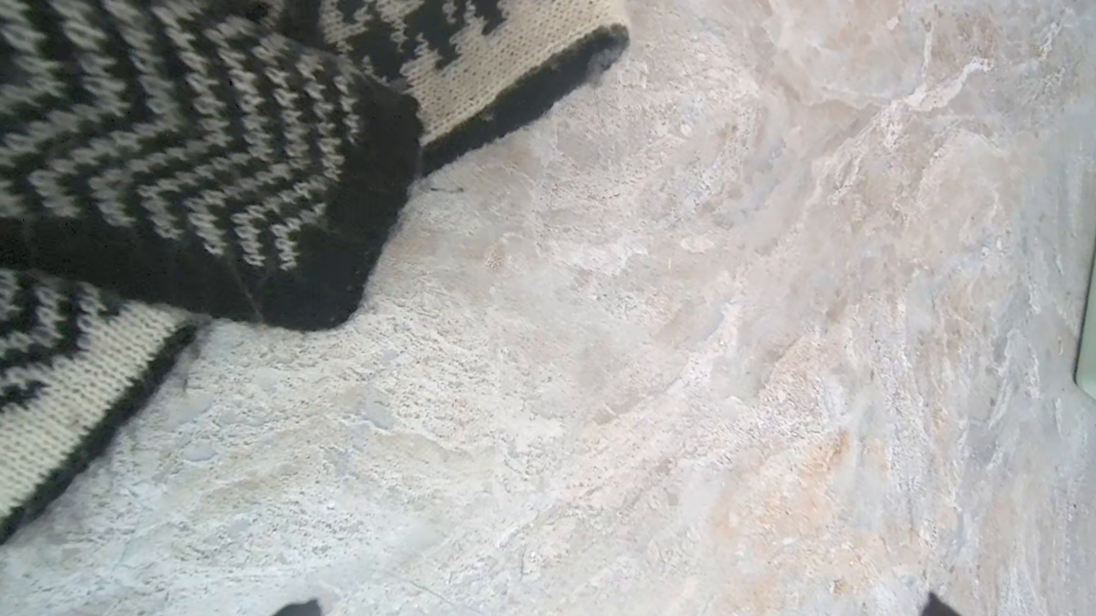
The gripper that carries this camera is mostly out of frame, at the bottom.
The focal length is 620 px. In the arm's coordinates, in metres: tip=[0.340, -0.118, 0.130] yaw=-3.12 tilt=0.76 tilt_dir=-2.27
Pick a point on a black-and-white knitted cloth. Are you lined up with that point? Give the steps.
Black-and-white knitted cloth: pixel (48, 25)
Going straight down, the gripper lands at: (427, 461)
Gap right in the picture ≈ -0.081 m
Gap up in the picture ≈ 0.088 m
Picture right, in the arm's axes = (cos(yaw), sin(yaw)) = (cos(-3.12), sin(-3.12)) = (-1.000, -0.022)
Picture up, in the arm's axes = (-sin(yaw), cos(yaw)) = (0.022, -1.000)
Move = gap right · picture right + gap up · picture up = -0.081 · (-1.000, -0.022) + 0.088 · (0.022, -1.000) = (0.083, -0.086) m
Target = tip + move = (0.340, -0.118) + (0.083, -0.086) = (0.423, -0.204) m
Length of the move = √(0.083² + (-0.086)²) = 0.120 m
Lined up (within 0.02 m)? 0.120 ≥ 0.02, so no
